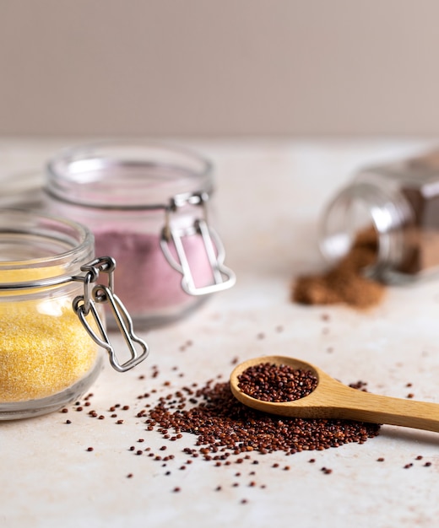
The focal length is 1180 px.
Q: So is the surface at 242,311 further from the camera than 40 cm, would you say?
A: Yes.
Q: What distance separates the spilled brown powder seen at 344,279 from the camera?
A: Approx. 65.8 cm.
Q: Guess how far the jar rim seen at 127,174 is from the lens.
A: Approx. 63.1 cm.
Q: From this vantage point, how far off is the pile of quinoa seeds?
A: Approx. 49.5 cm.
Q: For this image, is the camera closer to the metal wire bail clasp seen at 116,309 or not, when compared with the surface at 164,116?
A: Yes.
Q: camera to the surface at 128,396 distance pls
A: Approx. 52.3 cm.
Q: What's the depth to the surface at 303,95?
A: Approx. 87.4 cm.
